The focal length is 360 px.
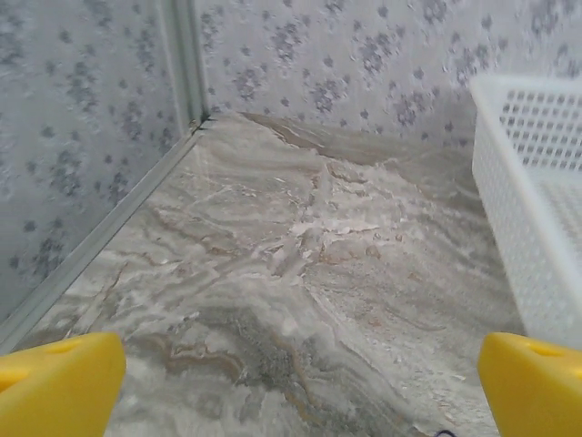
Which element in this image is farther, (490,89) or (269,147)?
(269,147)

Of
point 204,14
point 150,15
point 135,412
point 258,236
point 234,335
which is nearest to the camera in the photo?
point 135,412

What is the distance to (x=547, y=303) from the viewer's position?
0.22 metres

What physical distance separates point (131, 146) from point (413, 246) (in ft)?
1.15

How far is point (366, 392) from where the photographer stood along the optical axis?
23.6 cm

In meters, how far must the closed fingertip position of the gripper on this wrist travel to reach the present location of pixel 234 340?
0.18

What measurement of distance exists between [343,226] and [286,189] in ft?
0.26

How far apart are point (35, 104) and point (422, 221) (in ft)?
1.21

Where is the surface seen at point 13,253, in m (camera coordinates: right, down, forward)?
(-0.246, 0.030, 0.308)

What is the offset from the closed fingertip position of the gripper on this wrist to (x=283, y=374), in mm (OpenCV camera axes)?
(-10, 71, 149)

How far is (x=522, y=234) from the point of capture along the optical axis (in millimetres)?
253

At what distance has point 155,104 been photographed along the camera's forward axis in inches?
18.60

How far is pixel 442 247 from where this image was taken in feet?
1.10

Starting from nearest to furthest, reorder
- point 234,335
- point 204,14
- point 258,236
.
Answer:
1. point 234,335
2. point 258,236
3. point 204,14

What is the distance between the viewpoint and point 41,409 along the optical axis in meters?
0.07

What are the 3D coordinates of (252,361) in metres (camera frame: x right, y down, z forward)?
(-0.030, 0.099, 0.248)

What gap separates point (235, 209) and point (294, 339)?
0.15m

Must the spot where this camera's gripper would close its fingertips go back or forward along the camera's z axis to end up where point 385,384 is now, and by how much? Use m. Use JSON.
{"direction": "forward", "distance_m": 0.147}

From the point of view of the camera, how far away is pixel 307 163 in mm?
430

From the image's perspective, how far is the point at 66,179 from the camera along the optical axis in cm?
35.0

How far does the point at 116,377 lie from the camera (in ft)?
0.30

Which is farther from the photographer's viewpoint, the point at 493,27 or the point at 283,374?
the point at 493,27

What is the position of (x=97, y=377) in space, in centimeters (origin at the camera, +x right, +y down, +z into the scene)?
(-4.7, 3.8, 8.4)

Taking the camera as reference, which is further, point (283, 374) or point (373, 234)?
point (373, 234)

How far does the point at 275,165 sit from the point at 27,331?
281 mm

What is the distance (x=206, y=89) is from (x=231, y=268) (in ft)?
1.10

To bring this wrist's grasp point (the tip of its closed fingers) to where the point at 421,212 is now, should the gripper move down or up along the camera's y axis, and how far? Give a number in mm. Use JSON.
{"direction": "up", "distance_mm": 42}
